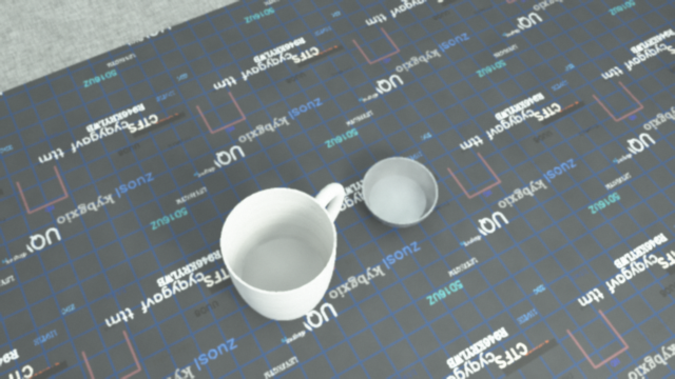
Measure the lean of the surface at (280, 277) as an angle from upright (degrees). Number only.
90
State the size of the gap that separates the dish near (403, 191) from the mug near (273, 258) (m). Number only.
0.025
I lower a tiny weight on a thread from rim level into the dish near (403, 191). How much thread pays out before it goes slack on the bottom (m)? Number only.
0.019
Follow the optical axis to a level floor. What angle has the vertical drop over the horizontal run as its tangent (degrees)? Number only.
62
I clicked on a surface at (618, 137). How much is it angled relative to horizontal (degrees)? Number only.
0
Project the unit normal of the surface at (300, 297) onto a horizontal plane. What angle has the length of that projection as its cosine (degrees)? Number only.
1
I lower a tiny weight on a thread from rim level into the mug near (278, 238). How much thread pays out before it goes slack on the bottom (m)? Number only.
0.077
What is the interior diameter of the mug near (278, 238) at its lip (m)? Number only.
0.080
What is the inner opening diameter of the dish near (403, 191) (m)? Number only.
0.062
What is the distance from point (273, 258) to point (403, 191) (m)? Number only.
0.131
